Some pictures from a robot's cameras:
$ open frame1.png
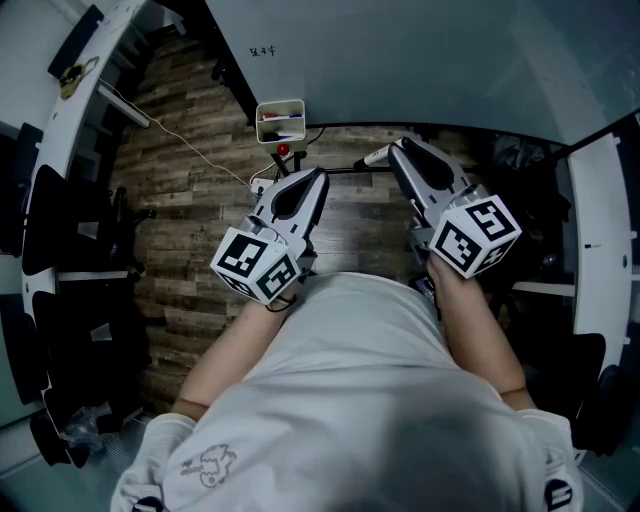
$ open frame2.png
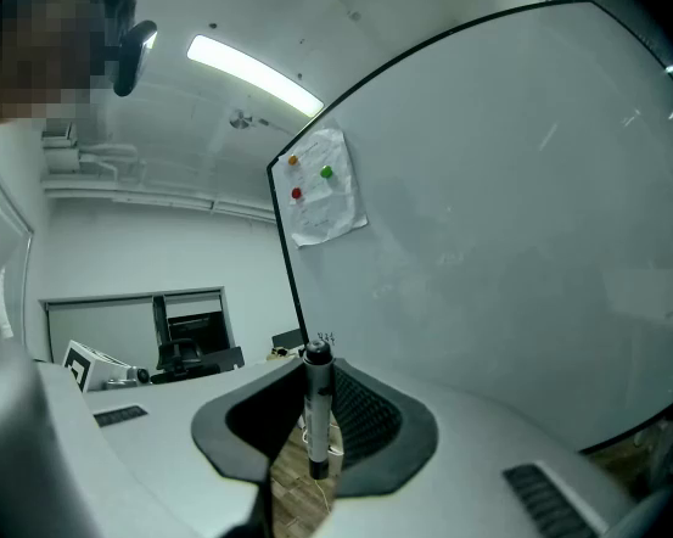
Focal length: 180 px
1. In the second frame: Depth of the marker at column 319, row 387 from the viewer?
Somewhere near 0.10 metres.
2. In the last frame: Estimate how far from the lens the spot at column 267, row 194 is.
3.05 metres, roughly.
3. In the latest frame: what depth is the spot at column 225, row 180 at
About 2.46 metres from the camera.
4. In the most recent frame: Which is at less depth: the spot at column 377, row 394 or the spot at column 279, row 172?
The spot at column 377, row 394, I think.
